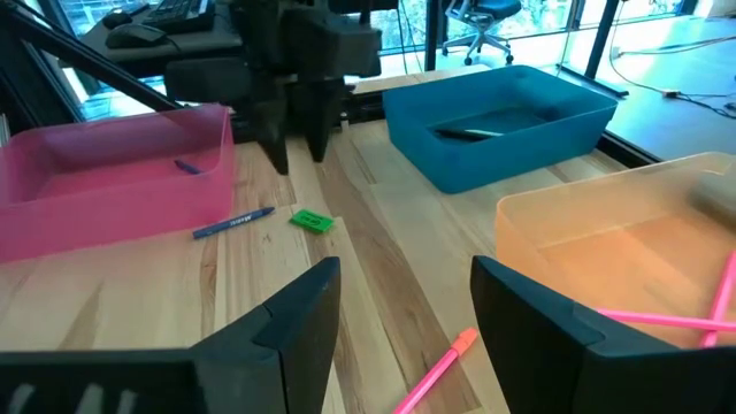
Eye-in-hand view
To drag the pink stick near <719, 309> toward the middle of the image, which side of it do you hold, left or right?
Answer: Left
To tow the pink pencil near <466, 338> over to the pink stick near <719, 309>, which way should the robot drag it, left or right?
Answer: Right
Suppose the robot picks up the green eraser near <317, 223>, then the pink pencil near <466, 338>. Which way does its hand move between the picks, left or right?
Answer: Right
